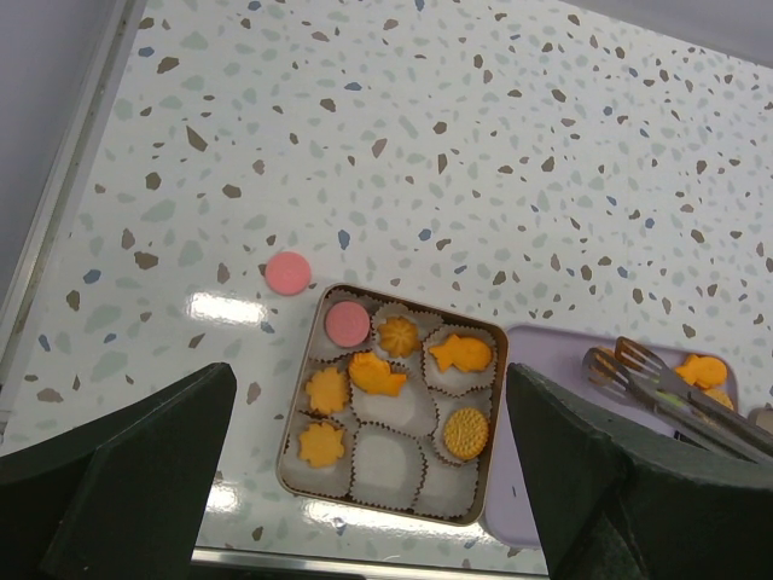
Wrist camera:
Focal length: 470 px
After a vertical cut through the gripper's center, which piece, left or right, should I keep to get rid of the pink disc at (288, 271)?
right
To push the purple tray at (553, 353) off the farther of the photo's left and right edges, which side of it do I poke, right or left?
right
